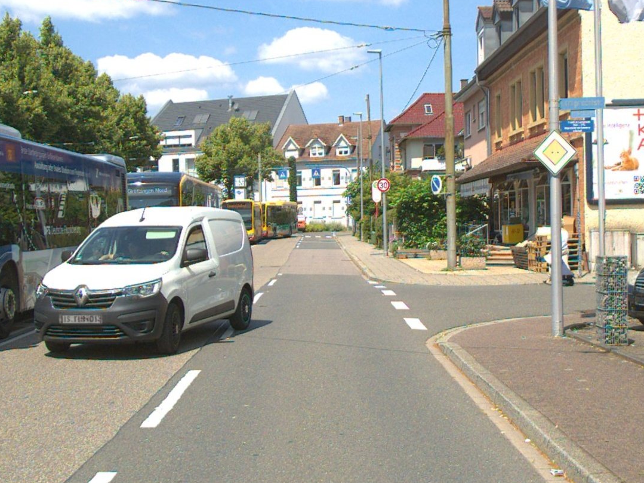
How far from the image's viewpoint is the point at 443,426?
25.5ft

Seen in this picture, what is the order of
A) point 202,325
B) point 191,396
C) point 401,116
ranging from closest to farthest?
point 191,396, point 202,325, point 401,116

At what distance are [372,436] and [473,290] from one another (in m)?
14.9

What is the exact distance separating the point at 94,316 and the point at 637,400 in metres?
6.64

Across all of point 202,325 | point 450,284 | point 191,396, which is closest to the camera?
point 191,396

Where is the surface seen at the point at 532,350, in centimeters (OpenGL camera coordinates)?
(246, -121, -1117)

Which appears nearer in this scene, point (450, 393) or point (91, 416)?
point (91, 416)

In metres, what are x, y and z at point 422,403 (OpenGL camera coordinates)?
(0.89, -1.38, -8.59)

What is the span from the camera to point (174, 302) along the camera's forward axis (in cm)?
1193

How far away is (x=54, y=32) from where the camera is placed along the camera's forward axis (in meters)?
67.1

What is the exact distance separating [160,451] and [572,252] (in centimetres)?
1906

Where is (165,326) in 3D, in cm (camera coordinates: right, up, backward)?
(-191, -98, -1182)

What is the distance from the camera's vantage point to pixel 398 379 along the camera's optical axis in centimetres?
996

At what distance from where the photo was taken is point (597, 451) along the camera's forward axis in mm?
6370

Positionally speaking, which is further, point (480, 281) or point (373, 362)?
point (480, 281)

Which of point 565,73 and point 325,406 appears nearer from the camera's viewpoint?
point 325,406

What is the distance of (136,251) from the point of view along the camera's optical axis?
14039 millimetres

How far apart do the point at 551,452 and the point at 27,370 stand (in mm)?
6320

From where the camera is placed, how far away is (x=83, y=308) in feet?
38.6

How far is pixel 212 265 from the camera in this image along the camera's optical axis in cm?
1337

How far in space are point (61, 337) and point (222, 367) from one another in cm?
255

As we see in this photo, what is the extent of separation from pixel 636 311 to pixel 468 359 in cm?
361

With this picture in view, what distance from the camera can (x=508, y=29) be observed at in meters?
39.2
